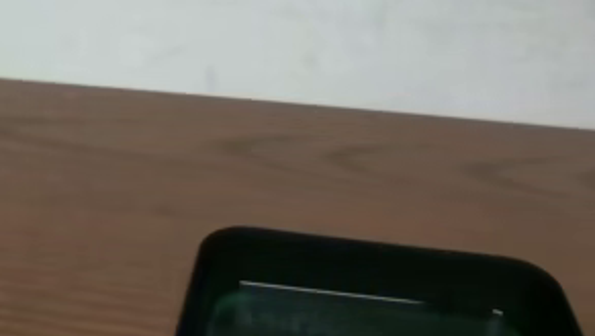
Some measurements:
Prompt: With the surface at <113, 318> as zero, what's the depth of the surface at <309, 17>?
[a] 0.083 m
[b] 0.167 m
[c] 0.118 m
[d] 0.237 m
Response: [d] 0.237 m

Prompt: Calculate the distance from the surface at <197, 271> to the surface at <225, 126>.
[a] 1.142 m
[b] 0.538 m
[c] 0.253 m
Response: [c] 0.253 m

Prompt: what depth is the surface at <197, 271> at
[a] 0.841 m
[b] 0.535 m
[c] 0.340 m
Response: [c] 0.340 m

